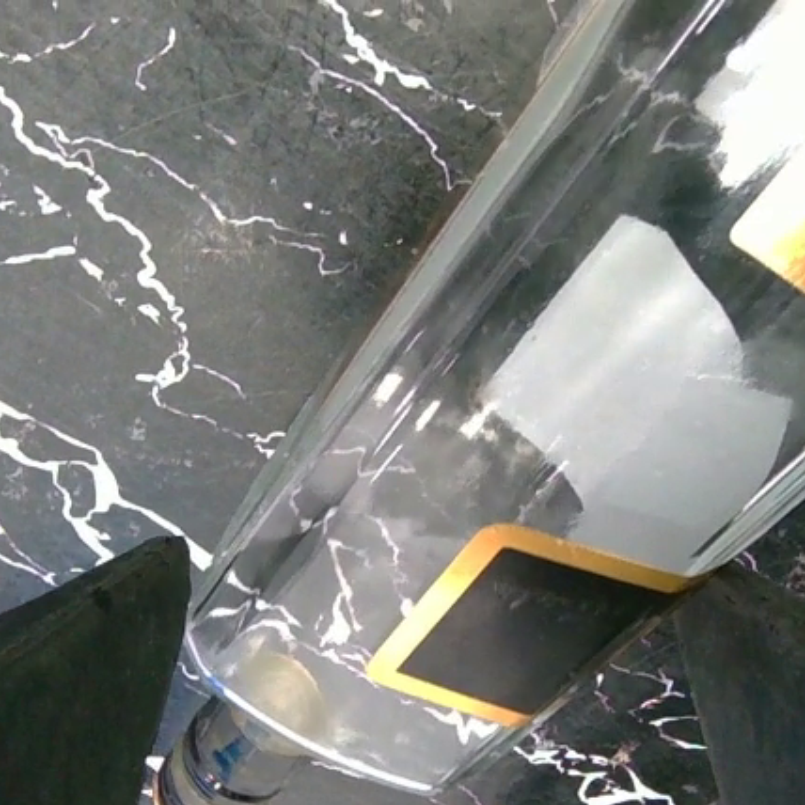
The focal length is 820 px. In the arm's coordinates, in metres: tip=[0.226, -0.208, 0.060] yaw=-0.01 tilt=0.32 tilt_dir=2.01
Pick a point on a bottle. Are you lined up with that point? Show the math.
Bottle: pixel (798, 179)
Where the gripper would land: (429, 555)
Gap right in the picture: about 0.043 m
Gap up in the picture: about 0.074 m
Picture right, in the arm's axes = (cos(yaw), sin(yaw)) = (cos(-0.01), sin(-0.01)) = (1.000, -0.010)
Picture up, in the arm's axes = (-sin(yaw), cos(yaw)) = (0.010, 1.000)
Move = gap right * picture right + gap up * picture up = 0.043 * (1.000, -0.010) + 0.074 * (0.010, 1.000) = (0.044, 0.074) m
New position = tip + move = (0.226, -0.208) + (0.044, 0.074) = (0.270, -0.134) m
Distance to move = sqrt(0.044^2 + 0.074^2) = 0.086 m
Lined up (within 0.02 m)? 0.086 >= 0.02, so no
